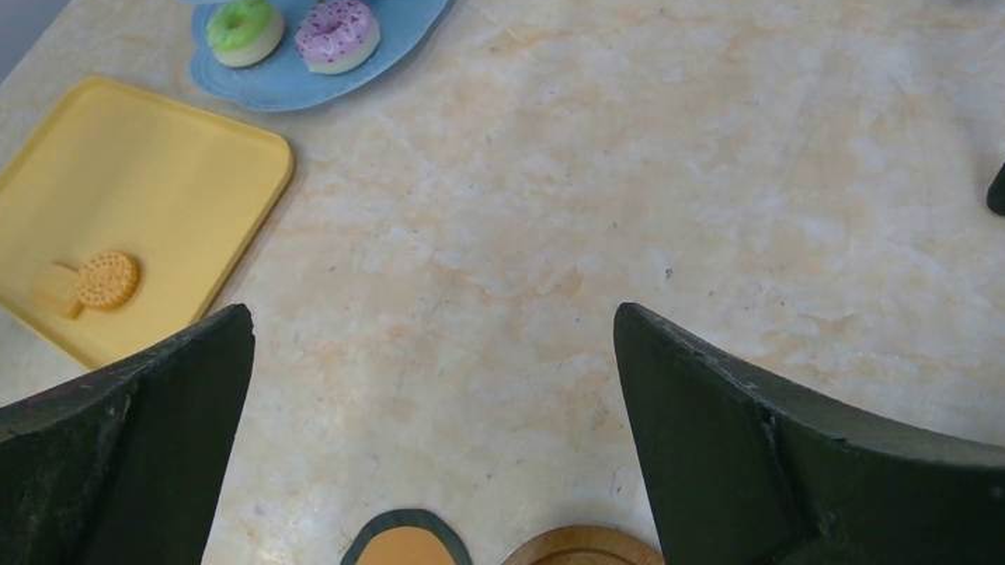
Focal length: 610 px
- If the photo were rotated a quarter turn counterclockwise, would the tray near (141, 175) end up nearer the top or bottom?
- bottom
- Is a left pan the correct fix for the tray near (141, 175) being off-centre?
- yes
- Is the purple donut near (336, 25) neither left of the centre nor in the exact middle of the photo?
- no
